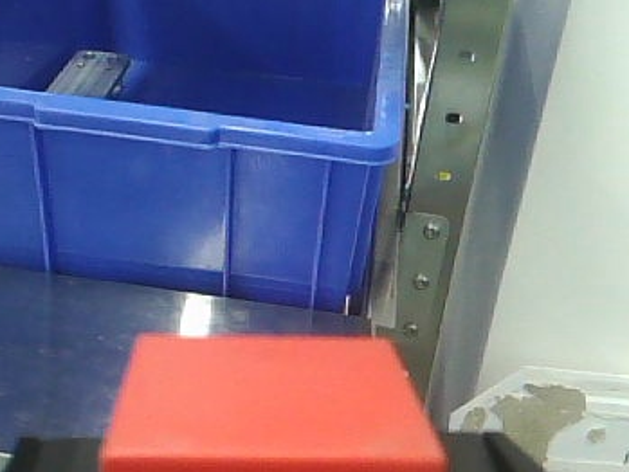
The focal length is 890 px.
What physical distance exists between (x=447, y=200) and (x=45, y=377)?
0.362 meters

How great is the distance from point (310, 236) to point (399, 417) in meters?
0.534

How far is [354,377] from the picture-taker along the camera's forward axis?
0.326 feet

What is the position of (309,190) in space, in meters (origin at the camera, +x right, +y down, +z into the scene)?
(-0.004, -0.031, 0.602)

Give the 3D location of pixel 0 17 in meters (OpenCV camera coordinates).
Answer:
(-0.265, -0.185, 0.743)

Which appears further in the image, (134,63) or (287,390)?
(134,63)

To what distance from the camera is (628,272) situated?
84.6 cm

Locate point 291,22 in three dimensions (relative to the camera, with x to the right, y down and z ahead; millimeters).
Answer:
(-27, -238, 995)

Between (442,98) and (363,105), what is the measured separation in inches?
11.01

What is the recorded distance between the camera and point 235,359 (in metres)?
0.103

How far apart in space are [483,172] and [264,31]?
29.2 cm

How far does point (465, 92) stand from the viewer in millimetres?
709

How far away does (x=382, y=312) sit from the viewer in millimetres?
663

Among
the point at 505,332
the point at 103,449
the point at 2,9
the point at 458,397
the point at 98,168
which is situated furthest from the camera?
the point at 458,397

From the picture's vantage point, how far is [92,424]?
0.506m

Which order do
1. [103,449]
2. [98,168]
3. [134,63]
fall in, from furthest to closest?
[134,63] > [98,168] > [103,449]

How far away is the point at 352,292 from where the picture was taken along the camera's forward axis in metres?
0.661

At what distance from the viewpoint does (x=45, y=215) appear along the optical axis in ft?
2.087

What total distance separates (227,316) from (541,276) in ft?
1.189

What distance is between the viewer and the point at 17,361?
0.550 m

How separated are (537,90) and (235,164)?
34.0cm

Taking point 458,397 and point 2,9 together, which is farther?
point 458,397

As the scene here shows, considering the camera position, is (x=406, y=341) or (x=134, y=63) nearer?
(x=406, y=341)
